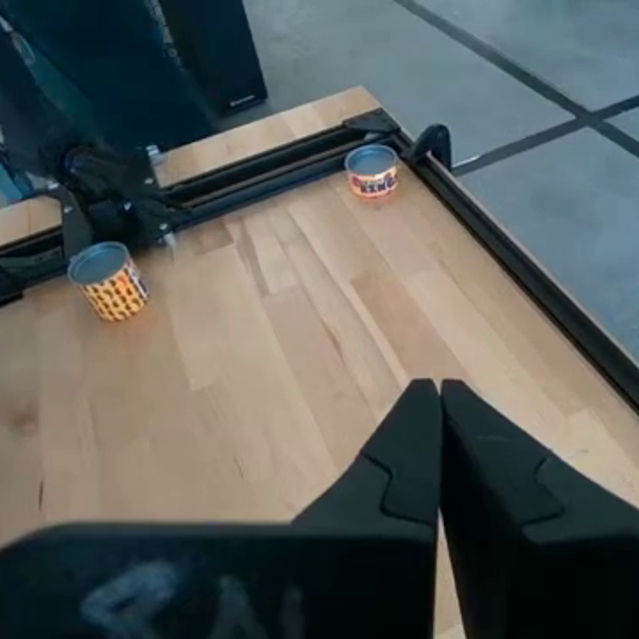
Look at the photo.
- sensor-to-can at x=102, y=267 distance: 60.1cm.
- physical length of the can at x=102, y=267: 8.7cm.
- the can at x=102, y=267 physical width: 5.8cm.
